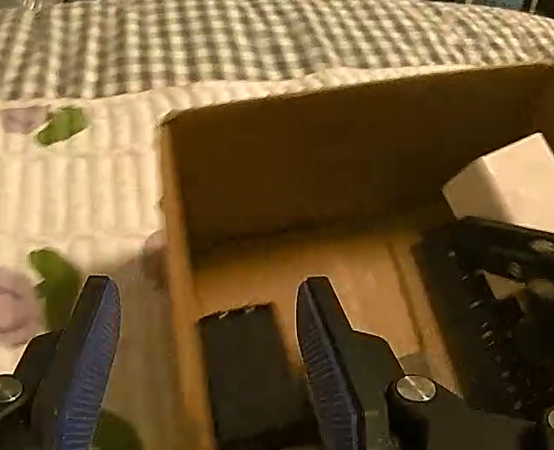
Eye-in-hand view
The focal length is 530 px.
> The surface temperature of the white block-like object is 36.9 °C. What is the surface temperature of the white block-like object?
36.9 °C
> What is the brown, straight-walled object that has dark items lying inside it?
A cardboard box
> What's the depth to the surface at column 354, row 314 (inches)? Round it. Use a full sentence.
In camera coordinates, the surface at column 354, row 314 has a depth of 11 inches.
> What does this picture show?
A gripper's dark fingers reach over a brown box holding black items and a white block-like object, set on a pale fabric with a floral pattern.
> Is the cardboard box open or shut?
The cardboard box is open at the top.
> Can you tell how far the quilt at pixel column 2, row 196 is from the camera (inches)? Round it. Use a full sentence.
From the lens, the quilt at pixel column 2, row 196 is about 11 inches away.
